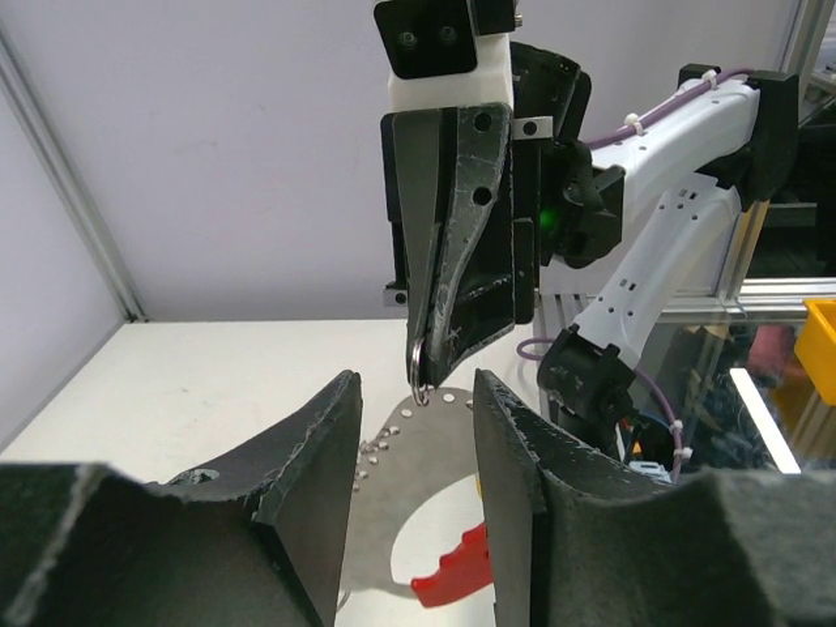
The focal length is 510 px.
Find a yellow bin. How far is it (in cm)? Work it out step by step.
Pixel: (807, 342)
Edge pixels: (815, 301), (815, 387)
Size in pixels = 387 - 301 = 86 px
Real size ~ 10.6 cm
Distance from the camera = focal length * real size / size in pixels = 510 * 10.6 / 86 = 62.9 cm
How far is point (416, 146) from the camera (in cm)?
22.3
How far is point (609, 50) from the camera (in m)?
0.614
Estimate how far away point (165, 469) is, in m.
0.617
